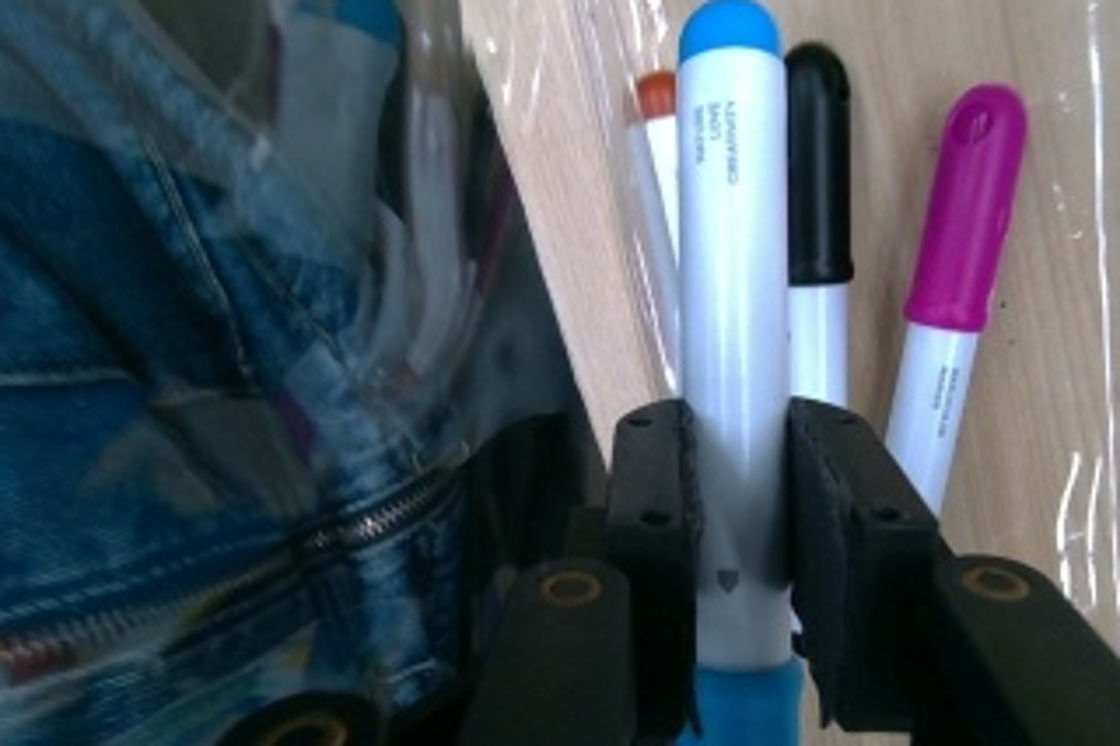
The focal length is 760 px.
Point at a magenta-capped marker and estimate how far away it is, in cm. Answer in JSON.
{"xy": [974, 190], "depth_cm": 14.6}
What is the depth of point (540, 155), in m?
0.172
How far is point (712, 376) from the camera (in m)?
0.109
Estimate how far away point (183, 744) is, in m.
0.180
